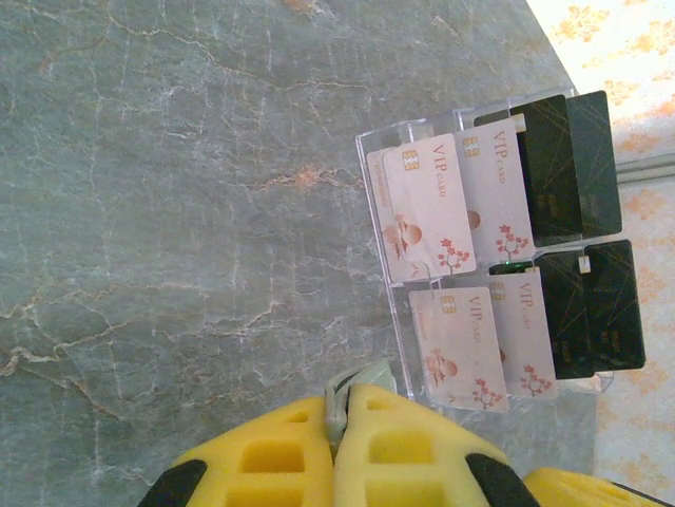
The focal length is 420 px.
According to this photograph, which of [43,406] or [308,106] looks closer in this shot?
[43,406]

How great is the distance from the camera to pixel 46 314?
0.15 meters

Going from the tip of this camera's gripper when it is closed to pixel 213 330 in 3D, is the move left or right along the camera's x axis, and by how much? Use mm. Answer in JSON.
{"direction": "left", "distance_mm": 56}

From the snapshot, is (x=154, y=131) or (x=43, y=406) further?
(x=154, y=131)

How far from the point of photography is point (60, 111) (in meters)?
0.15

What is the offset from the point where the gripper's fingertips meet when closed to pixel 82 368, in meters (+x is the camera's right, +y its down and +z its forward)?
(-0.095, 0.008, 0.061)

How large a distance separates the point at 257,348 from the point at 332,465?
0.490 ft

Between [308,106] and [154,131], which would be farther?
[308,106]

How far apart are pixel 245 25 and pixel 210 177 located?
0.08 m

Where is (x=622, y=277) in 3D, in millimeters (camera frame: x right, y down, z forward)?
(186, 15, 263)

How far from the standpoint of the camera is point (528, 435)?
0.41 metres

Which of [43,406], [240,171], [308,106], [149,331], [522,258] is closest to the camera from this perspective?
[43,406]

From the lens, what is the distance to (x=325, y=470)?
6.2 centimetres

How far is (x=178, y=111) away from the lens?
185 millimetres

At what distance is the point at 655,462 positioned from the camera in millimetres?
581

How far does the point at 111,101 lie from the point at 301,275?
12.0 cm

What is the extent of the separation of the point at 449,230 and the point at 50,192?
0.21 meters

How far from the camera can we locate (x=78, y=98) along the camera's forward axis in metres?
0.16

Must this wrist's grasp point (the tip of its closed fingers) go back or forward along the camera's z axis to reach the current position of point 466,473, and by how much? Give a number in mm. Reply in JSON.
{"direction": "back", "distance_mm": 36}

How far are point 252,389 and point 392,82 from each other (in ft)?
0.73

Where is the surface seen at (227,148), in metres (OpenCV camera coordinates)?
(-0.051, -0.051, 0.201)

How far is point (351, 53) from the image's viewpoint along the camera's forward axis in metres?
0.26

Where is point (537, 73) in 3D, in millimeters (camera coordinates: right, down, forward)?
(240, -211, 481)

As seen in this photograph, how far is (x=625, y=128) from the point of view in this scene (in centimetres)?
63.5

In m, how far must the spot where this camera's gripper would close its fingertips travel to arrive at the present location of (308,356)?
0.14

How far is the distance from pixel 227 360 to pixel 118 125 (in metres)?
0.11

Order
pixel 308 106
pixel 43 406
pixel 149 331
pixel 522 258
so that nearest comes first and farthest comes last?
pixel 43 406 → pixel 149 331 → pixel 308 106 → pixel 522 258
